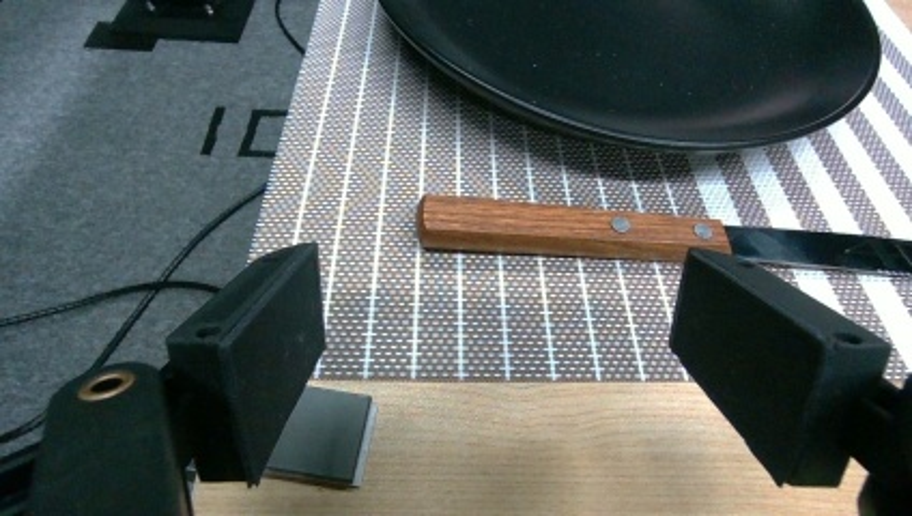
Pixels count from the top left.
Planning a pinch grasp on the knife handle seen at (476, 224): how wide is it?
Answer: 0.015 meters
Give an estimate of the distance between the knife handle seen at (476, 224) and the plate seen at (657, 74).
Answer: 0.118 meters
